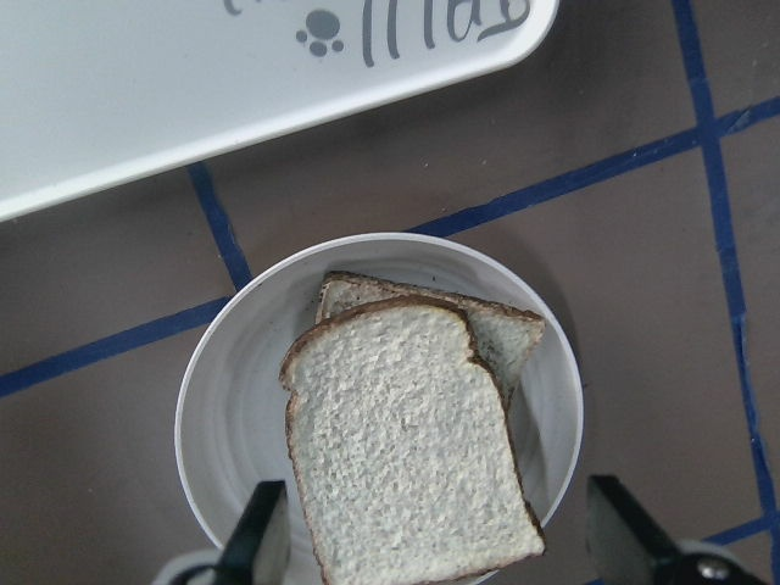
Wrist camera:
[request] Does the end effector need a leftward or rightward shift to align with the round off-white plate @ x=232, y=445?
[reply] left
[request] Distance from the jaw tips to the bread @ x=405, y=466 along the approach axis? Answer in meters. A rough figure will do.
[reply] 0.10m
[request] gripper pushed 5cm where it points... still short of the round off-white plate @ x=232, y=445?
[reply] yes
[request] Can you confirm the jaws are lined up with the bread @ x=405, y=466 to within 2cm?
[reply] no
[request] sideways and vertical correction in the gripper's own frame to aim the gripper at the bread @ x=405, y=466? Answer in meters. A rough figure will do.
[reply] left 0.01m, down 0.03m
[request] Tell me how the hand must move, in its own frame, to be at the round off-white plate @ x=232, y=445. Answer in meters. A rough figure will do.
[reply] left 0.09m, down 0.03m, forward 0.12m
